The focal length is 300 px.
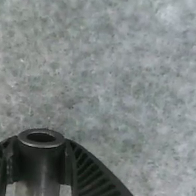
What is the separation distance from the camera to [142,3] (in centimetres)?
12.3

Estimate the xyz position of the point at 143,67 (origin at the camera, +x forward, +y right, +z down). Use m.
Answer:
(0.127, 0.018, -0.013)

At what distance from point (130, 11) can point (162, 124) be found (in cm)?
4.8

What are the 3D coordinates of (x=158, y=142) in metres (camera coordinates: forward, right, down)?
(0.132, 0.025, 0.019)

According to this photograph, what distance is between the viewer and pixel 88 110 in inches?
5.02

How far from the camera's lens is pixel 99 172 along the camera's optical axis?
104 mm

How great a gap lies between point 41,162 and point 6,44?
5.1 centimetres

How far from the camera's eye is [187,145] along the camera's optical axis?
0.133 meters

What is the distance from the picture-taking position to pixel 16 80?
0.123 m

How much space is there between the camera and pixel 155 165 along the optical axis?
0.133 metres

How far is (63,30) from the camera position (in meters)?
0.122

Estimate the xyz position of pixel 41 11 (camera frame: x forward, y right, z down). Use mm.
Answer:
(120, -23, -35)

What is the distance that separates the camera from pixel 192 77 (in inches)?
5.07

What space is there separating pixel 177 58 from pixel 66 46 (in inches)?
1.78

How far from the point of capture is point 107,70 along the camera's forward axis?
126 millimetres

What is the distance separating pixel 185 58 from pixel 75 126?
0.052m

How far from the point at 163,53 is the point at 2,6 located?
6.8cm
